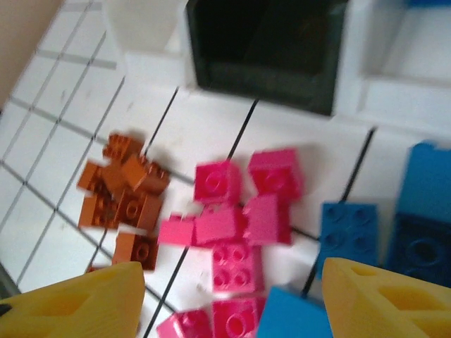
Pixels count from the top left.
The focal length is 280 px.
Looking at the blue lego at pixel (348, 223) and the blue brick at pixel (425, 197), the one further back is the blue lego.
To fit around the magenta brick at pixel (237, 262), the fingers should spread 3.5 centimeters.
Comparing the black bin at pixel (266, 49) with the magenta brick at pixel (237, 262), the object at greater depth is the black bin.
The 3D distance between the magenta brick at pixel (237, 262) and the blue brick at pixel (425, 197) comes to 11.8 centimeters.
